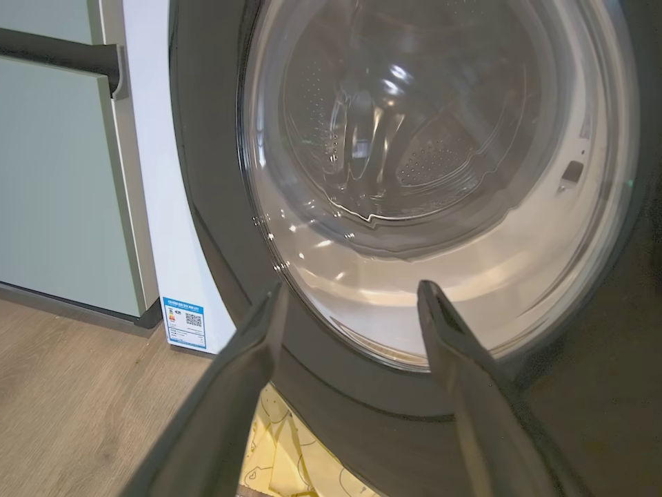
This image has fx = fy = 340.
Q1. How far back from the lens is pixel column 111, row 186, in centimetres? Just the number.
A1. 44.3

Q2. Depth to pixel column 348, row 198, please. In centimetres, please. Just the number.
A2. 42.0

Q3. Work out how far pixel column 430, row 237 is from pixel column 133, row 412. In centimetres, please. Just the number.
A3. 53.4

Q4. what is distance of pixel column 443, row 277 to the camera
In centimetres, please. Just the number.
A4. 44.3

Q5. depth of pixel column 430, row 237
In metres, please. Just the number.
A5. 0.426

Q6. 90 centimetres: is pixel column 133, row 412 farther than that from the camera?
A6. No

